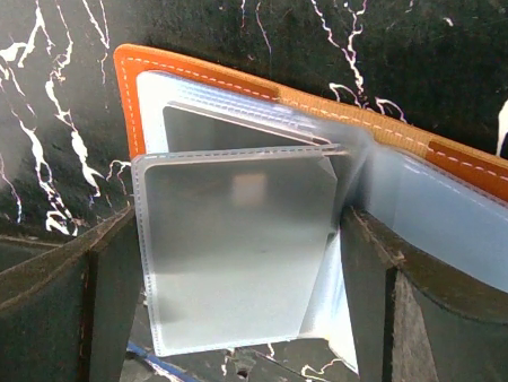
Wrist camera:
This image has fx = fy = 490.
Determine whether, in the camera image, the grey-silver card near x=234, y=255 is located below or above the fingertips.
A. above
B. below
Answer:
B
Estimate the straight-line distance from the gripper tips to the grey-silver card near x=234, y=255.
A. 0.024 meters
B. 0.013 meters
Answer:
B
